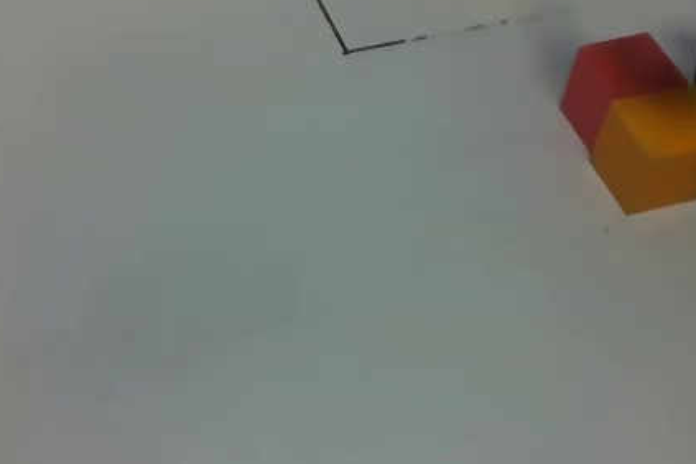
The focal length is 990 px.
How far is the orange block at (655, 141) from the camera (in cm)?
46.0
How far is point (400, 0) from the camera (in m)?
0.565
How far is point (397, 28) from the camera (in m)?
0.550
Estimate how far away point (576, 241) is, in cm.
46.0
